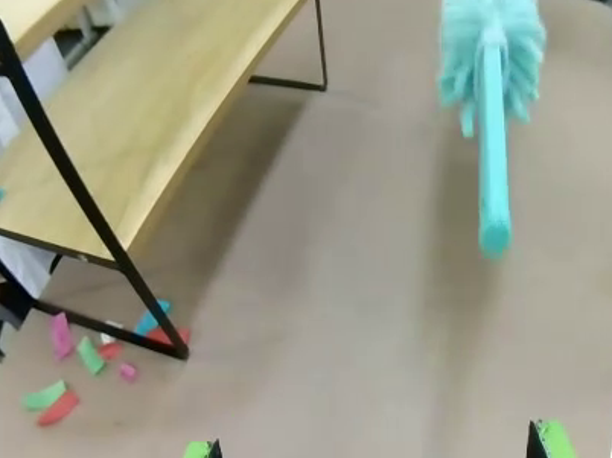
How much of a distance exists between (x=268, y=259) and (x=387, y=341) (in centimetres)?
15.0

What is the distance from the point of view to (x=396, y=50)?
76.3cm

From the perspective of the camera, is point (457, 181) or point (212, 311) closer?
point (212, 311)

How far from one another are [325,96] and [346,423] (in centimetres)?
42.9

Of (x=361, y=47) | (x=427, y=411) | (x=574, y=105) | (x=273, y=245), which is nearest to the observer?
(x=427, y=411)

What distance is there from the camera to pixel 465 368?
1.524 ft

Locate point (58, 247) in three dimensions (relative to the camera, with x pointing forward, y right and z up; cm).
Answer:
(39.7, -19.0, -1.1)

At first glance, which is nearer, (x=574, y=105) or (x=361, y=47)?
(x=574, y=105)

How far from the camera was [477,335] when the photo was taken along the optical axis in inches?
19.04

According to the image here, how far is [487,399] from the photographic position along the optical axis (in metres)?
0.444

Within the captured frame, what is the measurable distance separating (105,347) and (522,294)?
41.3cm

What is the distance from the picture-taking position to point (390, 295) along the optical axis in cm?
51.9

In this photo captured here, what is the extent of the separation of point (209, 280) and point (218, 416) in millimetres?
145

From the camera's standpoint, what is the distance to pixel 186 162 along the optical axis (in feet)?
1.441

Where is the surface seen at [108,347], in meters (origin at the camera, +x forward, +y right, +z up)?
(0.517, -0.197, -0.114)

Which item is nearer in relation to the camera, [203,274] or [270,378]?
[270,378]

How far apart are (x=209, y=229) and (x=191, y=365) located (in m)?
0.160

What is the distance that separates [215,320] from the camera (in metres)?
0.524

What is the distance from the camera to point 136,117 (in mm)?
471

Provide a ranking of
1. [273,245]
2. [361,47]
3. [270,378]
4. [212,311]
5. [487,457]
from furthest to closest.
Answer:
[361,47], [273,245], [212,311], [270,378], [487,457]

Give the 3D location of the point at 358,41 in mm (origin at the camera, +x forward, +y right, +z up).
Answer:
(785, 74, 277)

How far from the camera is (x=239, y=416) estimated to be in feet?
1.511

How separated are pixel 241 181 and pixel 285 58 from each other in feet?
0.799
